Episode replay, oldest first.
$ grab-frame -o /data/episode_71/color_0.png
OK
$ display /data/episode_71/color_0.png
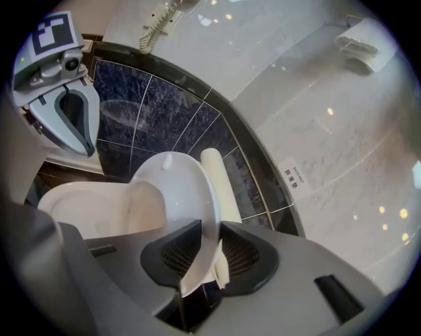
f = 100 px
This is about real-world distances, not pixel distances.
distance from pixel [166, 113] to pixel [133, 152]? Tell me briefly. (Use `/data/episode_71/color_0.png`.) Roughly 13.3 in in a straight line.
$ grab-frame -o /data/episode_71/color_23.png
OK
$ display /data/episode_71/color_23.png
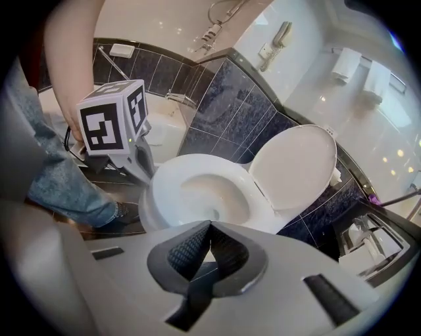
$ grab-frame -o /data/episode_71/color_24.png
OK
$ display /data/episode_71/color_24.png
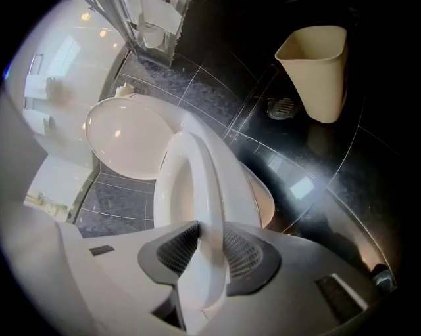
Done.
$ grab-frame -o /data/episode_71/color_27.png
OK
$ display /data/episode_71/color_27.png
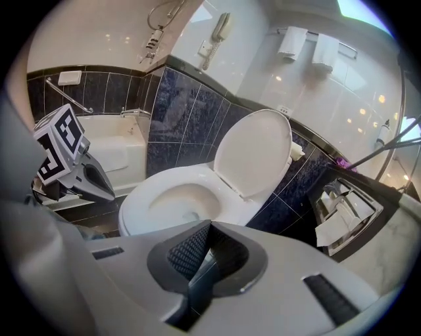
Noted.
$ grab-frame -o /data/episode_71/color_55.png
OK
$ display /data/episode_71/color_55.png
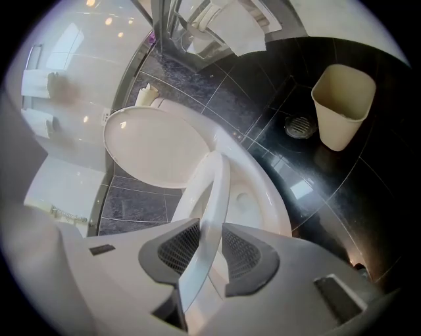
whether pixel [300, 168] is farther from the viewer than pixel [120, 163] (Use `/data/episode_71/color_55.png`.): yes
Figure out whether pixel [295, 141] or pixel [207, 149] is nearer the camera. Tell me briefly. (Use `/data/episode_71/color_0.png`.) Pixel [295, 141], by the look of it.
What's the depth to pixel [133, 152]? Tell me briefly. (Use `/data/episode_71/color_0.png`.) It's roughly 20.2 in from the lens.
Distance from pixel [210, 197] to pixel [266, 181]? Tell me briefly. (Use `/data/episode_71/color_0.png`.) Around 7.6 in, point to point.
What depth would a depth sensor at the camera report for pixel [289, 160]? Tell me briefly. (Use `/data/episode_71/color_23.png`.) Around 15.8 in.
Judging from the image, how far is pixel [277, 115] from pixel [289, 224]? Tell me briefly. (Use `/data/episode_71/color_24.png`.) My estimate is 21.2 in.
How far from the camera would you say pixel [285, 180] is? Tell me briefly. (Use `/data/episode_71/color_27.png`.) Estimated at 22.0 in.
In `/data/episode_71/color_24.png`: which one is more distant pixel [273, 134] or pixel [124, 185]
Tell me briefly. It would be pixel [124, 185].
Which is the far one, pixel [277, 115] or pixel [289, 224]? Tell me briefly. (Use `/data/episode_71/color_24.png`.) Pixel [277, 115] is more distant.
